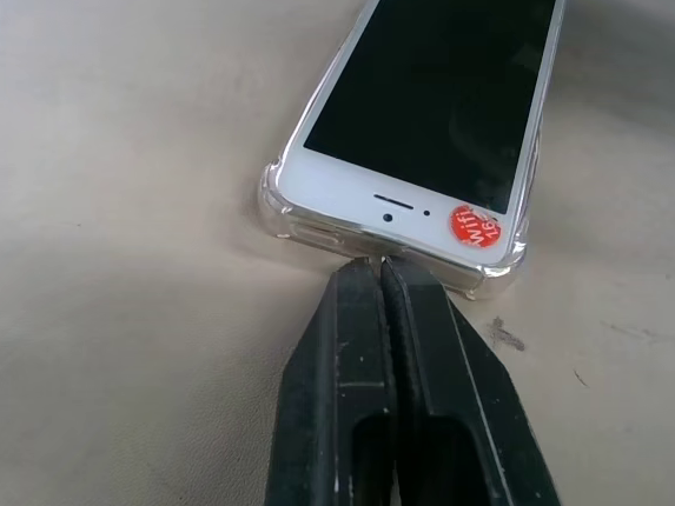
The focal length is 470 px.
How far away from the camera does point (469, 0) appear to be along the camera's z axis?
14.2 centimetres

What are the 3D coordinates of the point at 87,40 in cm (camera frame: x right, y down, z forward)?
(-7.2, -6.1, 13.2)

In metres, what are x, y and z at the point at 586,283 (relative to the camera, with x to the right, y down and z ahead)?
(0.060, 0.007, 0.111)

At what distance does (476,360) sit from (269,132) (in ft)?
0.28

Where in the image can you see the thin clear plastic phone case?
(275,207)

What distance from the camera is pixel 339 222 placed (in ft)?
0.34

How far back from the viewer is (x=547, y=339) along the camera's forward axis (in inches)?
4.07

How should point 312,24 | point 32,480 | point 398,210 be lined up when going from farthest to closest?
point 312,24
point 398,210
point 32,480

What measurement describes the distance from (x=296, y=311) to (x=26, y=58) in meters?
0.10

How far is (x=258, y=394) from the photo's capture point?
89 mm

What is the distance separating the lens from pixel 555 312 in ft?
0.35

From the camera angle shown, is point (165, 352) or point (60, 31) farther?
point (60, 31)

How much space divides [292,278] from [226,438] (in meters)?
0.04

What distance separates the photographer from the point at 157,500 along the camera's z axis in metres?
0.08

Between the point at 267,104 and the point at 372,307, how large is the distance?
0.260 feet

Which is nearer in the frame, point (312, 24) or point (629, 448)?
point (629, 448)

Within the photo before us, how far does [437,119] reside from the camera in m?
0.12

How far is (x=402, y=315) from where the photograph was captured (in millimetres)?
70
